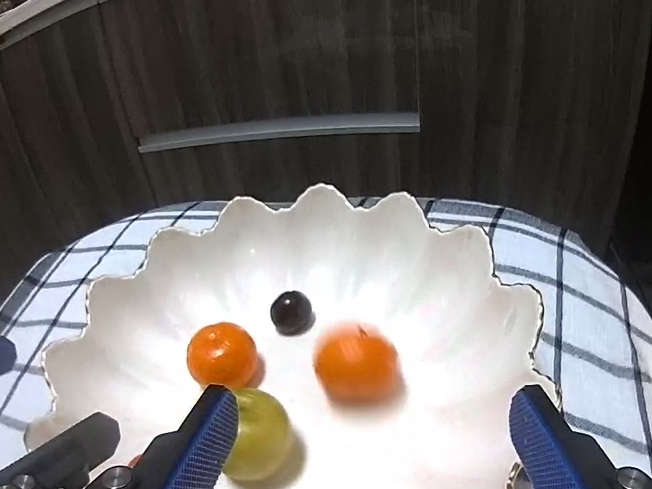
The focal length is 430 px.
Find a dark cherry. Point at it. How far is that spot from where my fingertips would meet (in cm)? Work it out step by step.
Where the fingertips would meet: pixel (378, 388), depth ≈ 12.9 cm
Dark cherry: pixel (291, 313), depth ≈ 27.8 cm
Ahead = object depth - fingertip depth = 27.8 - 12.9 = 14.9 cm
Right of the fingertips ≈ -5.5 cm
Down from the fingertips ≈ -0.8 cm
Straight-line distance = √(ahead² + right² + down²) = √(14.9² + (-5.5)² + (-0.8)²) = 15.9 cm
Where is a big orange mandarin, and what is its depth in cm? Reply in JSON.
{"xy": [220, 351], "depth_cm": 23.7}
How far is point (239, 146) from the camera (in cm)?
78.1
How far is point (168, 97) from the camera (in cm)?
71.9
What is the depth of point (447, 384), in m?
0.236
